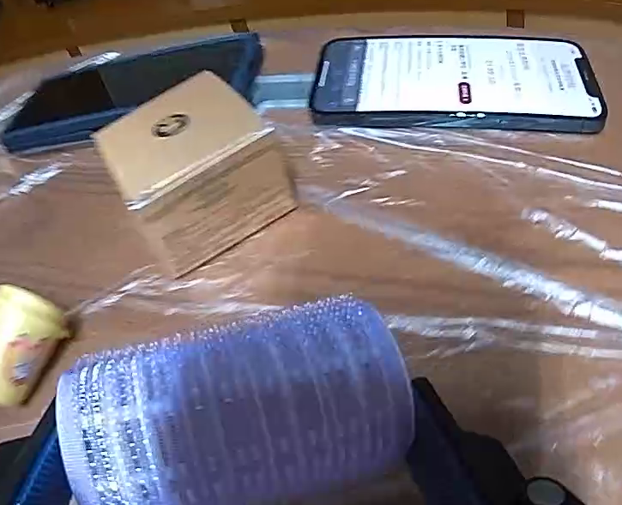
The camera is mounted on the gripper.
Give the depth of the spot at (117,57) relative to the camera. It's about 0.329 m away.
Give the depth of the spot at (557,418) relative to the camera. It's about 0.147 m away.
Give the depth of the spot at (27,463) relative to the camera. It's about 0.080 m away.
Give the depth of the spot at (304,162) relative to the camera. It's about 0.233 m away.
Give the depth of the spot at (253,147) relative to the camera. It's about 0.183 m away.
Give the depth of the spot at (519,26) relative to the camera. It's about 0.914 m away.
